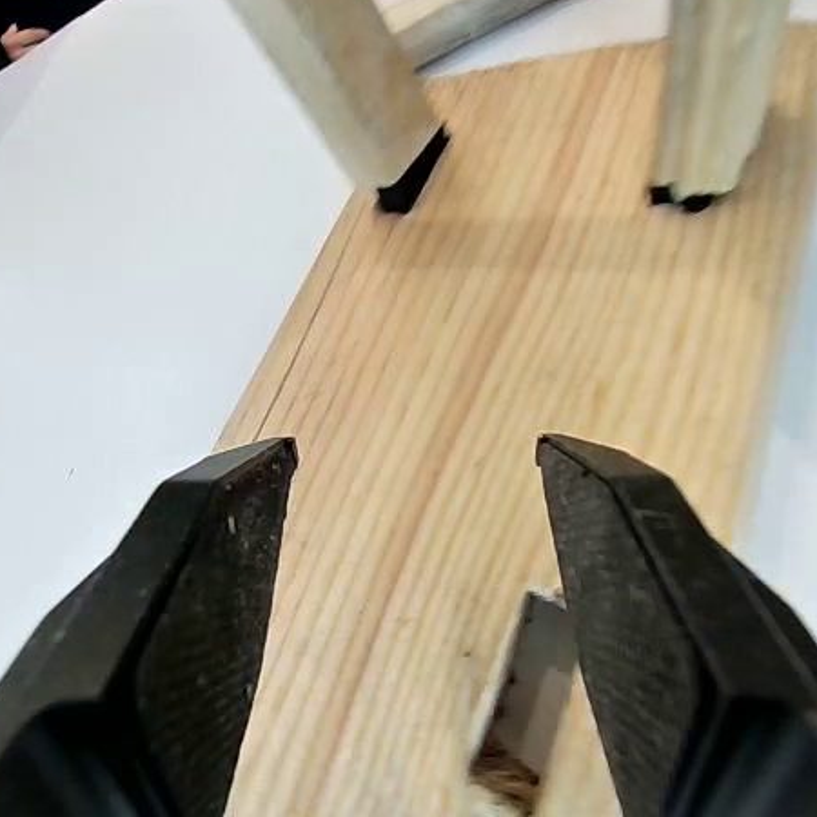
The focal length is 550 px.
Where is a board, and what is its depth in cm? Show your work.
Pixel: (534, 304)
Edge pixels: (263, 363), (751, 468)
Apparent size = √((751 − 263)² + (468 − 363)²) = 499 px
True size ≈ 15.4 cm
Distance = focal length × true size ÷ apparent size = 550 × 15.4 ÷ 499 = 17.0 cm
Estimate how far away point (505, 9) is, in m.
0.254
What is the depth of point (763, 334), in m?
0.133
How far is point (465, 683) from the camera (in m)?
0.127
